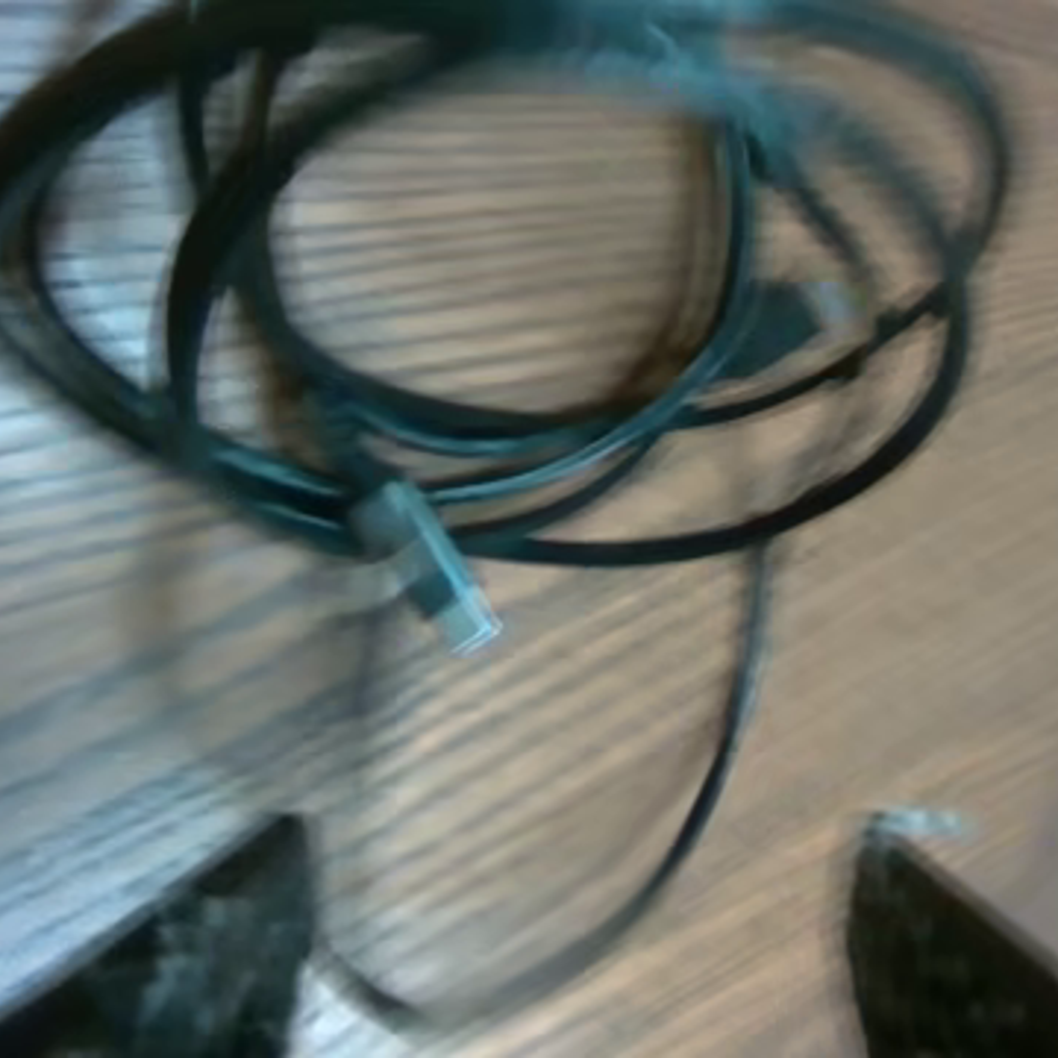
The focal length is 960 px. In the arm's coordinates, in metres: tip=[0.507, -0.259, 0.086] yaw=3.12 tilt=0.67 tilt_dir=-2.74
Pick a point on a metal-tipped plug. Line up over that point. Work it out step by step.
Metal-tipped plug: at (398, 527)
Where the gripper would land: (277, 635)
Offset right in the image ≈ 0.014 m
Offset up in the image ≈ 0.021 m
Image right, in the arm's axes = (cos(yaw), sin(yaw)) = (cos(3.12), sin(3.12)) = (-1.000, 0.022)
Image up, in the arm's axes = (-sin(yaw), cos(yaw)) = (-0.022, -1.000)
Move = offset right × image right + offset up × image up = 0.014 × (-1.000, 0.022) + 0.021 × (-0.022, -1.000) = (-0.014, -0.021) m
New position = tip + move = (0.507, -0.259) + (-0.014, -0.021) = (0.493, -0.280) m
Length of the move = √((-0.014)² + (-0.021)²) = 0.025 m
Lined up already (within 0.02 m)? 0.025 ≥ 0.02, so no
